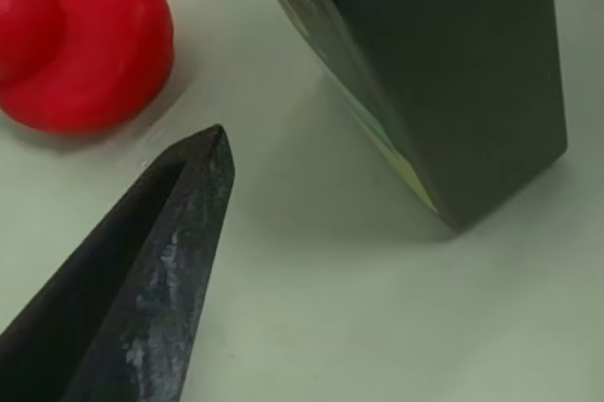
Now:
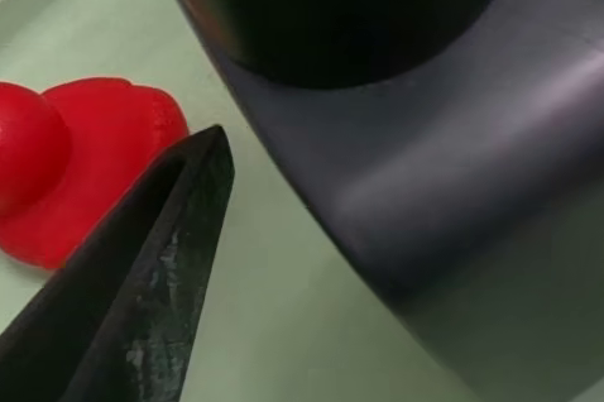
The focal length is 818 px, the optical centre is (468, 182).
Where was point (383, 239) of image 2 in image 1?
out of view
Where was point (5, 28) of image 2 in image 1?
out of view
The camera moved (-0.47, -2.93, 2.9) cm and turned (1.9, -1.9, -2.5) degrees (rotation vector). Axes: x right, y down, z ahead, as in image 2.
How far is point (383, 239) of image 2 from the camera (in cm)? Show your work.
Same point in image 1: out of view, so can't triangulate
Estimated depth ≈ 7.0 cm
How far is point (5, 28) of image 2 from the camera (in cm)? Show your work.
Same point in image 1: out of view, so can't triangulate
Estimated depth ≈ 21.6 cm
